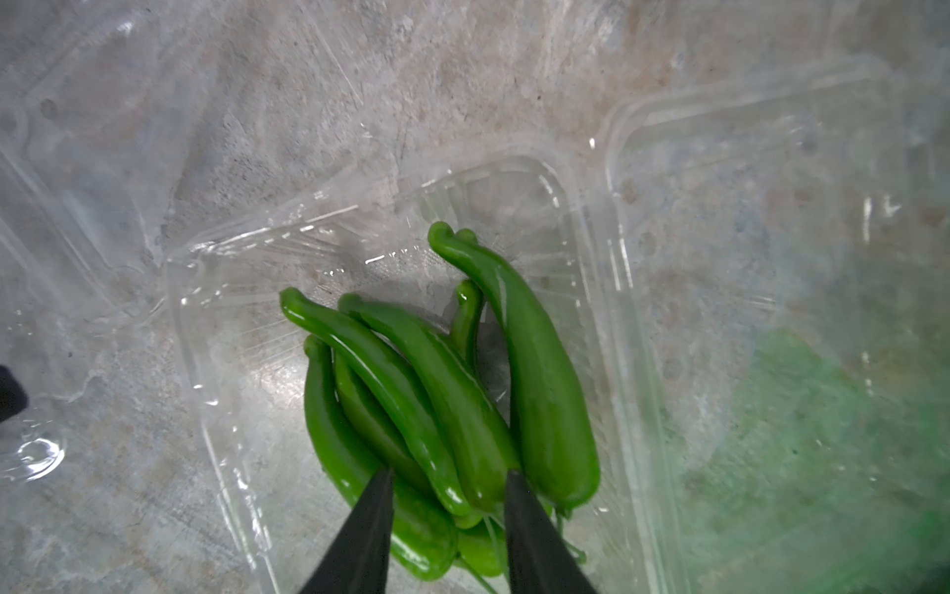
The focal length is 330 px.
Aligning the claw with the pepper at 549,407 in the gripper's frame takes 1.1 inches right and 0.4 inches up.
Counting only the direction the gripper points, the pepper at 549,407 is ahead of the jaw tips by 0.7 inches.
